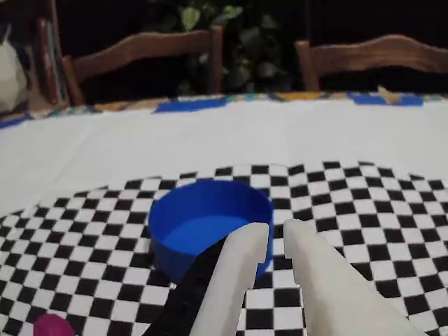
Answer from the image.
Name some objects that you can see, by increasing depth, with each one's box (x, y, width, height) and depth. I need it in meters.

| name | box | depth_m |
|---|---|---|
| blue plastic bowl | [148, 180, 126, 102] | 0.354 |
| wooden chair | [295, 35, 153, 56] | 0.675 |
| wooden chair | [62, 27, 161, 78] | 0.771 |
| green leafy plant | [147, 0, 146, 94] | 1.005 |

